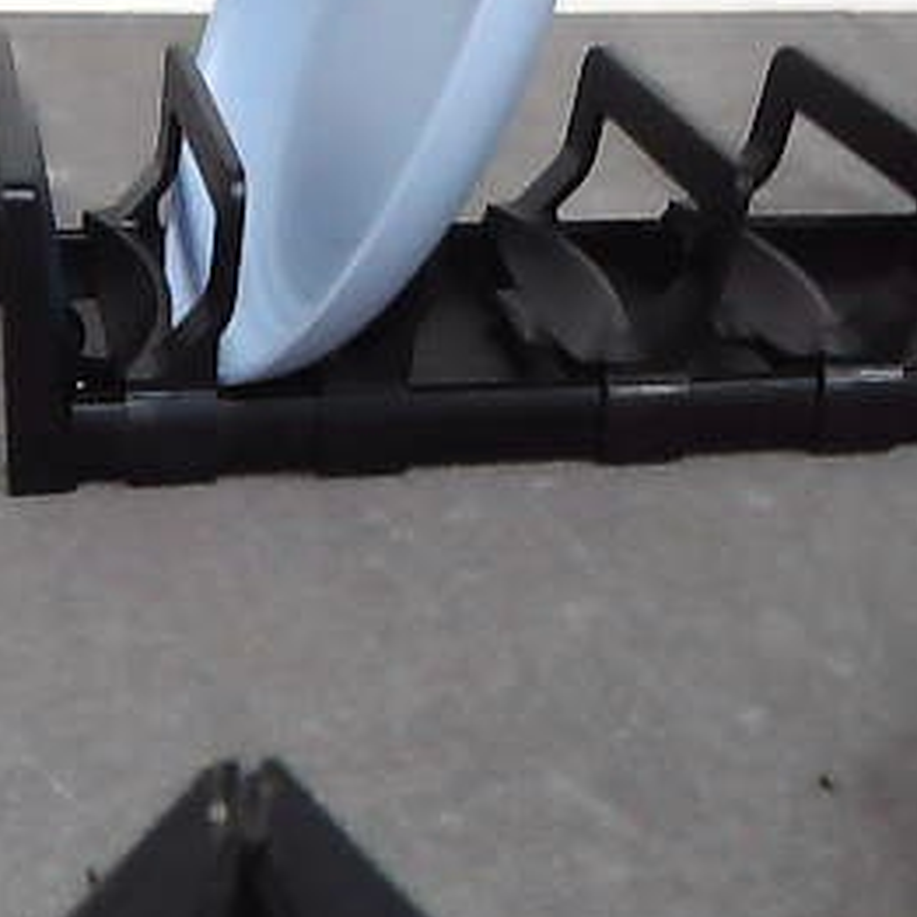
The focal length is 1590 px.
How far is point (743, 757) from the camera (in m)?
0.320
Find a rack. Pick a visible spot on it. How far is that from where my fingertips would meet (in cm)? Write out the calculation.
Where the fingertips would meet: at (242, 813), depth ≈ 13.3 cm
Rack: at (712, 323), depth ≈ 42.7 cm
Ahead = object depth - fingertip depth = 42.7 - 13.3 = 29.4 cm
Right of the fingertips ≈ 12.6 cm
Down from the fingertips ≈ -7.2 cm
Distance = sqrt(ahead^2 + right^2 + down^2) = sqrt(29.4^2 + 12.6^2 + (-7.2)^2) = 32.8 cm
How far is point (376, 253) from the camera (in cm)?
33.5
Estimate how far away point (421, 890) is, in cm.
28.5
